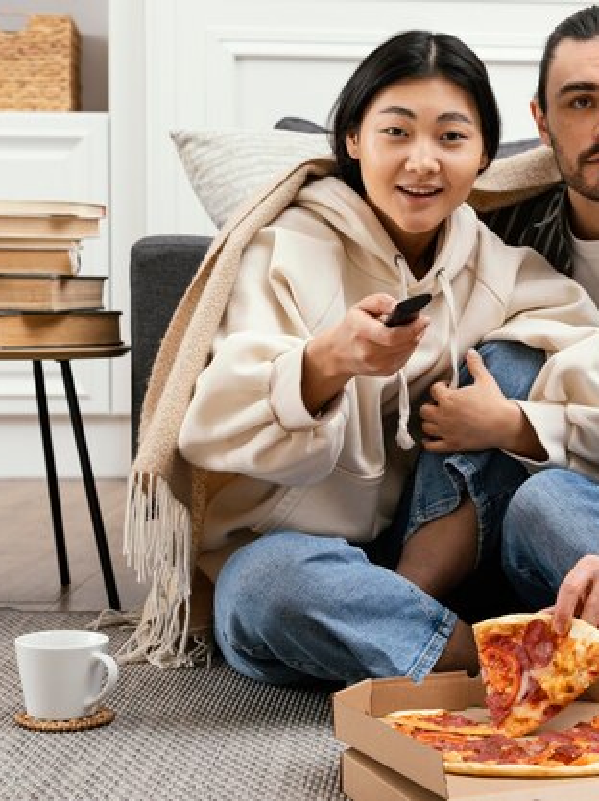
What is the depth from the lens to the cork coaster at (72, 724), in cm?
151.5
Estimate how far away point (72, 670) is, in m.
1.508
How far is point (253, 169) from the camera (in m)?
2.337
